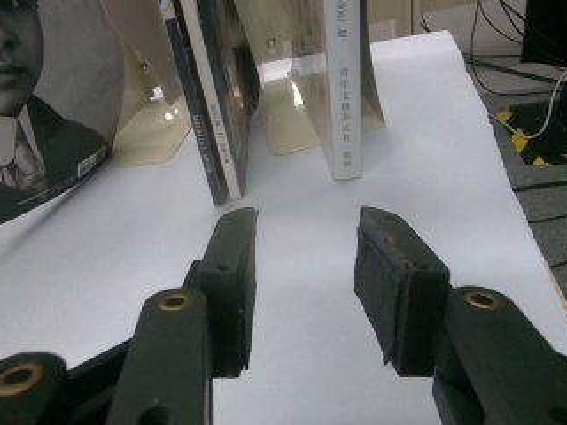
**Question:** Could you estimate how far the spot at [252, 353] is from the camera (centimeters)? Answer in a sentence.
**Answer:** That's 16.9 centimeters.

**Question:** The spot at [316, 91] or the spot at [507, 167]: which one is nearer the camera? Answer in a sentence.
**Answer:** That's the spot at [316, 91].

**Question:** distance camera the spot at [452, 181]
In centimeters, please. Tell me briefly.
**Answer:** 22.4 centimeters from the camera.

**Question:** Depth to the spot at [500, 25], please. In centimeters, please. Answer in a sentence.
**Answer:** I'd estimate 143.9 centimeters.

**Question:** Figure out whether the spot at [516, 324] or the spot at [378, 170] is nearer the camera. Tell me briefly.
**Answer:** The spot at [516, 324], it seems.

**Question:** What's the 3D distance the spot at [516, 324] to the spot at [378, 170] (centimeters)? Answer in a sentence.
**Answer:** My estimate is 19.0 centimeters.

